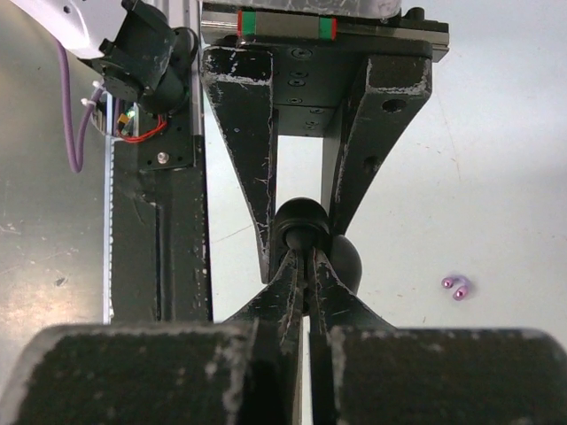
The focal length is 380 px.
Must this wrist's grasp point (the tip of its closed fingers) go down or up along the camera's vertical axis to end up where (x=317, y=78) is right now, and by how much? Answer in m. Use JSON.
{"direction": "up", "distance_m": 0.065}

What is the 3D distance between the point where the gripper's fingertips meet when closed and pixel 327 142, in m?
0.064

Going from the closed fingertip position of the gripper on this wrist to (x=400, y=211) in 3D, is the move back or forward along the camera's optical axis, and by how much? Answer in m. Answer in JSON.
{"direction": "forward", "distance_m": 0.297}

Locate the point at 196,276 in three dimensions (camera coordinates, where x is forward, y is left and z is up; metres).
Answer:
(0.463, 0.104, -0.077)

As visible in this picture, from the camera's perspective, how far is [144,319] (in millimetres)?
460

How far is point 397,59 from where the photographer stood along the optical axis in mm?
114

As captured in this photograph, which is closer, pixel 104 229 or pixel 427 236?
pixel 427 236

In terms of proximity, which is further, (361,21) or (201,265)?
(201,265)

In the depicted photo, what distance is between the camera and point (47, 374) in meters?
0.033

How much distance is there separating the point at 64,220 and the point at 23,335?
5.70 inches

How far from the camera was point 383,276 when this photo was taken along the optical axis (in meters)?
0.435

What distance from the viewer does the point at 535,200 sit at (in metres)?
0.425

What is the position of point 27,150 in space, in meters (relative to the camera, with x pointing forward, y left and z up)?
(0.530, 0.341, 0.082)

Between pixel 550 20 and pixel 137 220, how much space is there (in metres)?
0.584

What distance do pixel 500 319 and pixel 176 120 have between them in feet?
1.499

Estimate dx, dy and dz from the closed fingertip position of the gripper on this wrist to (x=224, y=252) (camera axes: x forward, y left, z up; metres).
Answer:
(0.318, 0.080, -0.031)

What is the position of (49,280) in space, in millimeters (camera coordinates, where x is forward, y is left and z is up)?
(489, 290, -84)

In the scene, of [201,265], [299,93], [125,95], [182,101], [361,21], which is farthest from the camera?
[182,101]

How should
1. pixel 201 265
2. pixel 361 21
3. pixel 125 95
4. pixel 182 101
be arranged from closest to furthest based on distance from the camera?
pixel 361 21, pixel 125 95, pixel 201 265, pixel 182 101

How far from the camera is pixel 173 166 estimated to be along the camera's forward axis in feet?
1.604

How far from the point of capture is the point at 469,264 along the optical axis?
42.3cm

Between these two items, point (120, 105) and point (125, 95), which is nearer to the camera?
point (125, 95)

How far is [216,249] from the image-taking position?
0.469m

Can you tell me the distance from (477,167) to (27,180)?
576mm

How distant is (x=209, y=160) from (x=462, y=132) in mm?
317

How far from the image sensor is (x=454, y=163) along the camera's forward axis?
44.7cm

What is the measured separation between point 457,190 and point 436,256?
0.083 m
